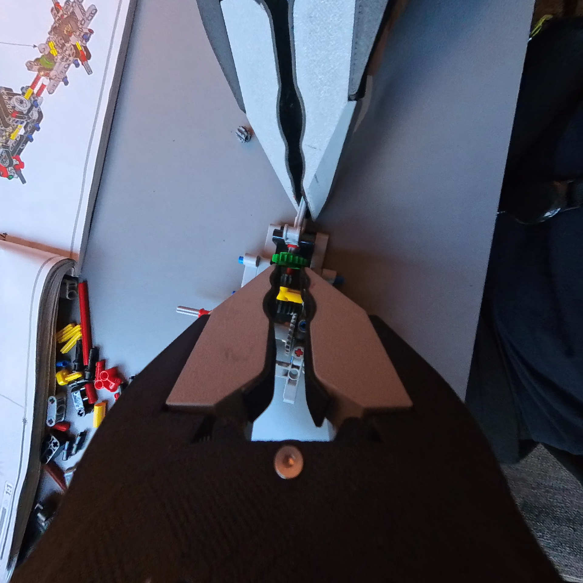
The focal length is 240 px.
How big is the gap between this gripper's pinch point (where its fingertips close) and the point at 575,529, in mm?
1325

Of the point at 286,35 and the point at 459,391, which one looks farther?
the point at 459,391

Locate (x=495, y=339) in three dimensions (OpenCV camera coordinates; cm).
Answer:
(21.0, 4.9, 25.2)

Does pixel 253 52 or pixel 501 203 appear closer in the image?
pixel 253 52

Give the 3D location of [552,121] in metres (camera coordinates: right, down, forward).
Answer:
(0.231, -0.151, 0.216)

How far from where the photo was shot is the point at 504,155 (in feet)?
0.504

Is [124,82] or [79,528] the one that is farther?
[124,82]

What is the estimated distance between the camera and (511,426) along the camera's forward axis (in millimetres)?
260

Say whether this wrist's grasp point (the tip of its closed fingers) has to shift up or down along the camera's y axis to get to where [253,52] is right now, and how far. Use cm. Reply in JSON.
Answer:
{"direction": "up", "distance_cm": 9.3}

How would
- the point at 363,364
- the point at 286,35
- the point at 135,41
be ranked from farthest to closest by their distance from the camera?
1. the point at 135,41
2. the point at 286,35
3. the point at 363,364

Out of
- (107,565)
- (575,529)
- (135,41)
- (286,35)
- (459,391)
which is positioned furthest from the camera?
(575,529)

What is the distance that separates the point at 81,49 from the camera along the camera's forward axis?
186 mm

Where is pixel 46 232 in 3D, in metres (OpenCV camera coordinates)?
(-0.192, -0.046, 0.192)

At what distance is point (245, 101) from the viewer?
12.5 cm

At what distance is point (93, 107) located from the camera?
7.29 inches

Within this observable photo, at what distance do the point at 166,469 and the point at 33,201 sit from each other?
25.3cm

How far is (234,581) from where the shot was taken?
37 millimetres

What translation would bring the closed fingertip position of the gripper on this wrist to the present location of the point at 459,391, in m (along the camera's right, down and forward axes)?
(0.109, 0.080, 0.006)

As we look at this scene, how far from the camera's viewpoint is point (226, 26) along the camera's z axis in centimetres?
11.0

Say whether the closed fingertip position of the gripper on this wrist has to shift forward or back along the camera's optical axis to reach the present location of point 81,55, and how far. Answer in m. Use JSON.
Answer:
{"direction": "forward", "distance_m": 0.033}

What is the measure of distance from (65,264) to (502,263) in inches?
14.00

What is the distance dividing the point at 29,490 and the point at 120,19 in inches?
14.37

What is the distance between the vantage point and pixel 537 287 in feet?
0.633

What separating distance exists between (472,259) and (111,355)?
0.268m

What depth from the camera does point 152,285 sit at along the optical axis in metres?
0.186

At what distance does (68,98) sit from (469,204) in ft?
0.987

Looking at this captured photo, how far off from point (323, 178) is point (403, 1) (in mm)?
89
